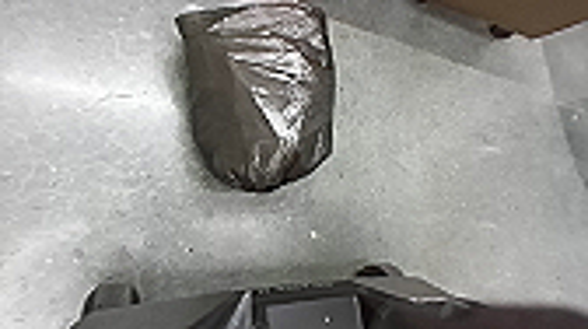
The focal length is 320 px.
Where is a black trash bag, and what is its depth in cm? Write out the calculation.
Pixel: (260, 57)
Opposite edges: (193, 107), (335, 85)
Span in pixels = sqrt((335 - 193)^2 + (107 - 85)^2) = 144 px
Physical span: about 26.9 cm
Depth = focal length * physical span / span in pixels = 320 * 26.9 / 144 = 59.8 cm
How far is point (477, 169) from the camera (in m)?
1.145
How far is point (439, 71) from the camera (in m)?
1.110
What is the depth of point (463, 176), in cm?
110.3
